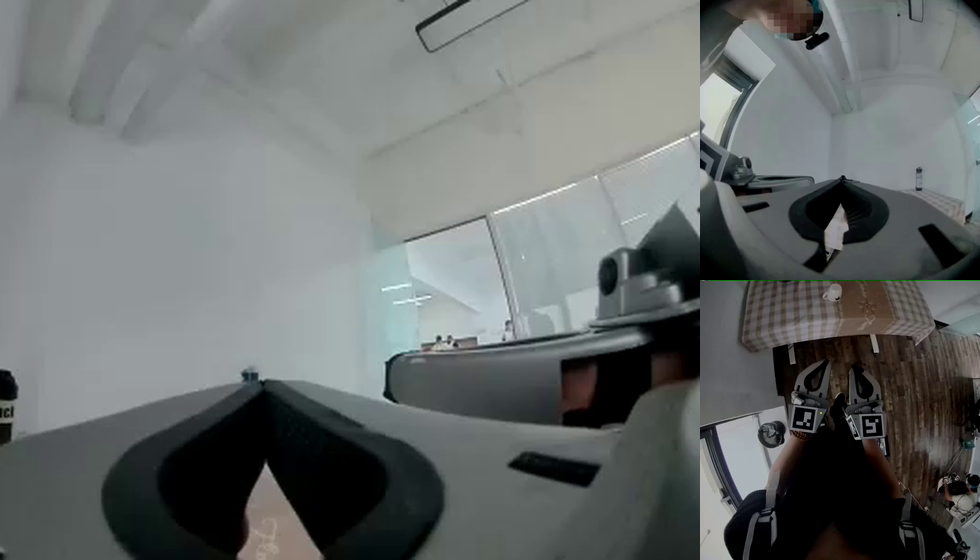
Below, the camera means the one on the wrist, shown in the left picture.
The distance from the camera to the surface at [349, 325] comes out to 194 centimeters.
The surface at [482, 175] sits 259 centimeters from the camera.
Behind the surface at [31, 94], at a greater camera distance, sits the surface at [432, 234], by 243 centimeters.
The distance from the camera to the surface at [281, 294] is 144 centimeters.
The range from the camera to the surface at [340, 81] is 208 centimeters.
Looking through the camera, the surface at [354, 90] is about 220 centimeters away.
